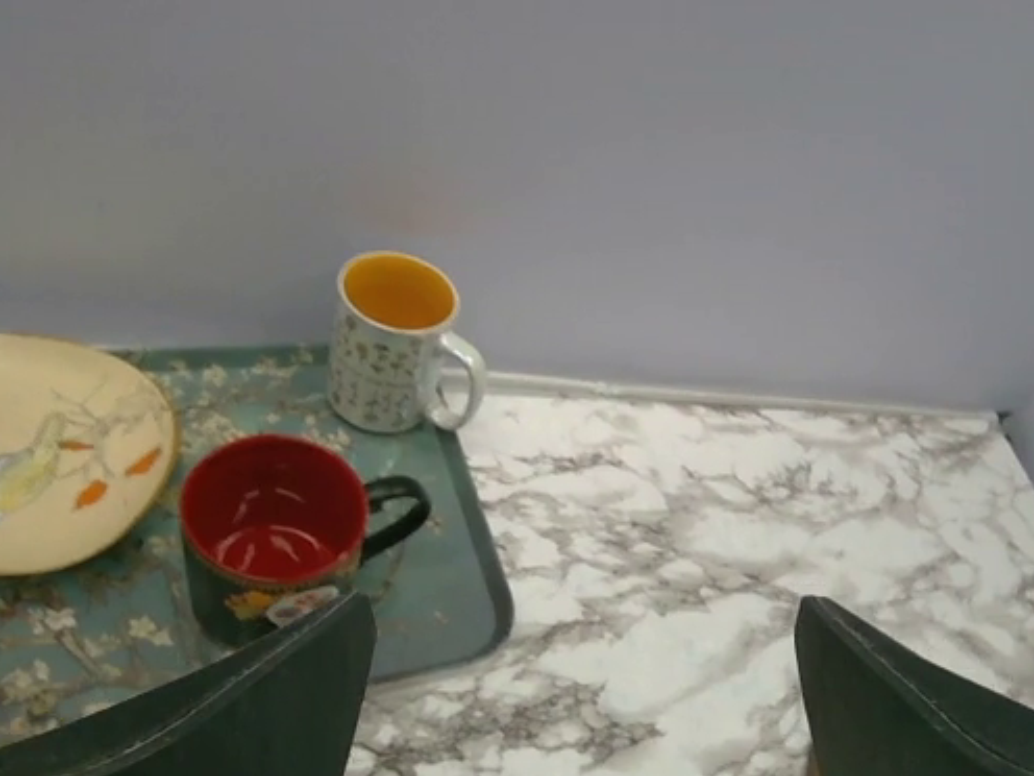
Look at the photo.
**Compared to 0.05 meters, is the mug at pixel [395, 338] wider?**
yes

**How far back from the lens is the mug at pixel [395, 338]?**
roughly 0.585 meters

